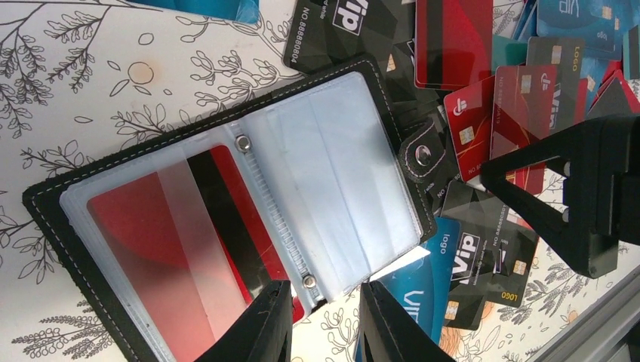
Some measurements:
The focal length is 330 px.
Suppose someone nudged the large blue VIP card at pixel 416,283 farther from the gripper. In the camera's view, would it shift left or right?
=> right
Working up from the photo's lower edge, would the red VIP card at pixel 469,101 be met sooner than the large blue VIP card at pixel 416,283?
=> no
